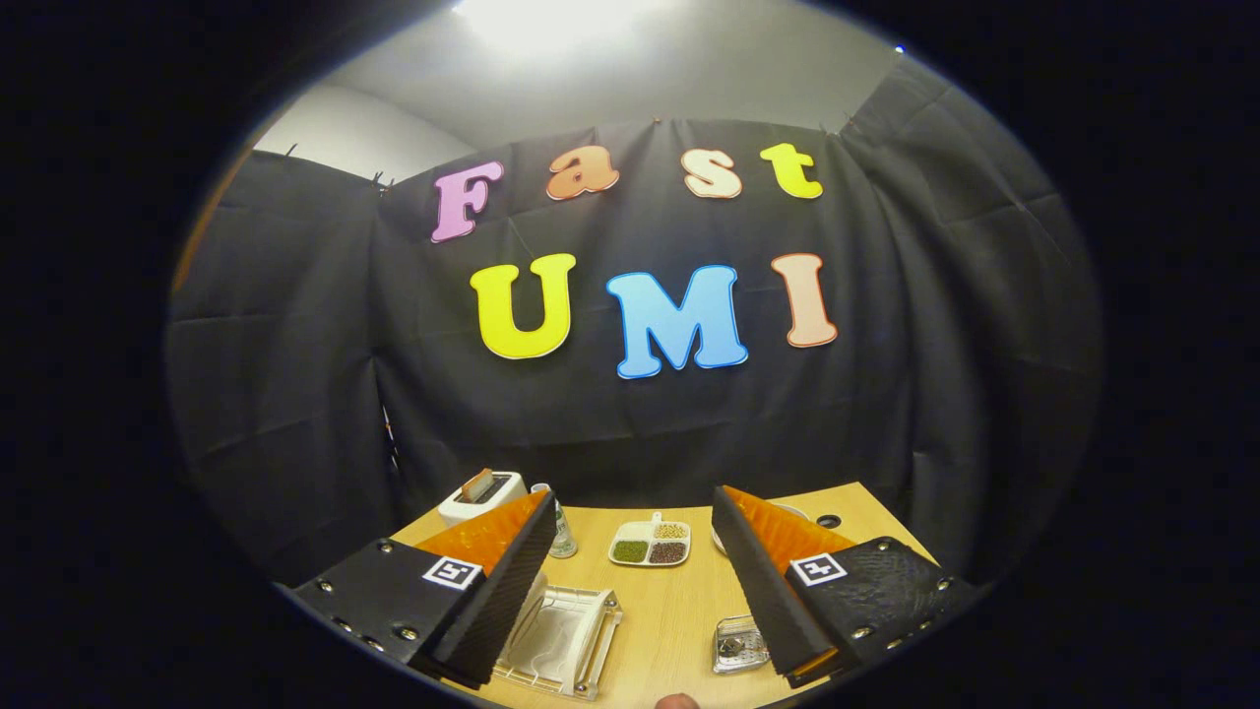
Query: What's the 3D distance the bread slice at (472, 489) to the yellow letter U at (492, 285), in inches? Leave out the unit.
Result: 23.2
